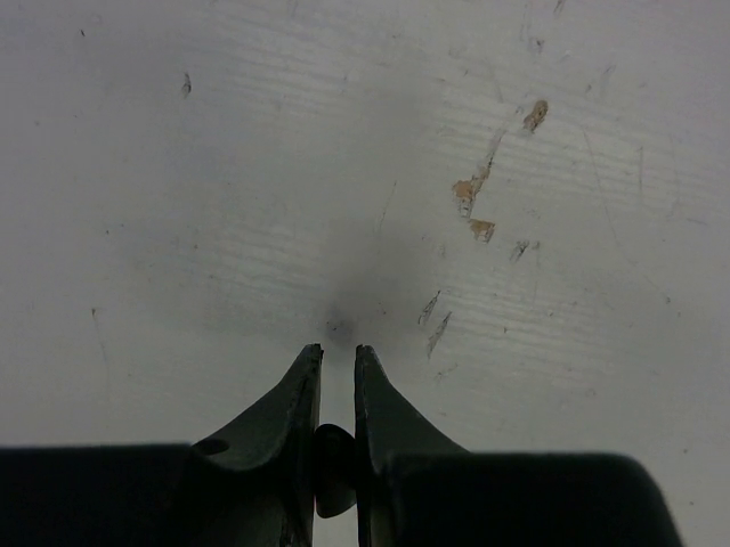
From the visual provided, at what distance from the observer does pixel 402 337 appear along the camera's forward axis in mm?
161

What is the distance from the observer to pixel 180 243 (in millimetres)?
152

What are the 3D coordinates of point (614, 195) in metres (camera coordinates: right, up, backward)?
(0.077, 0.026, -0.141)

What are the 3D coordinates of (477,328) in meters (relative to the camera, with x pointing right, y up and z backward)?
(0.038, -0.018, -0.159)

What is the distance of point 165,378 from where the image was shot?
0.565ft

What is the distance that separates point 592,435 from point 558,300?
2.42 inches

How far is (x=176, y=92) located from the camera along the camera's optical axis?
0.445 ft

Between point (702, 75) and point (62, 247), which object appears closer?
point (702, 75)

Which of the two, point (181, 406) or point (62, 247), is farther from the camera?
point (181, 406)

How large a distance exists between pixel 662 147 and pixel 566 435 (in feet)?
0.360

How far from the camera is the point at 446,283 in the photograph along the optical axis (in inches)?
6.04

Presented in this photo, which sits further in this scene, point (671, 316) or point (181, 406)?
point (181, 406)

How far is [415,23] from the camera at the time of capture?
0.127m

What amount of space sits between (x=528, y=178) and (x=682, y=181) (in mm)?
48

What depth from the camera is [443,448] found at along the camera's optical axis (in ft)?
0.228

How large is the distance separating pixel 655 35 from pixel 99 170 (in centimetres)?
17.4

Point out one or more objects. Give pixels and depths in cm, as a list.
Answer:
- small black cap (332, 467): 10.8 cm

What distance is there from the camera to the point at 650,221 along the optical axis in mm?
143
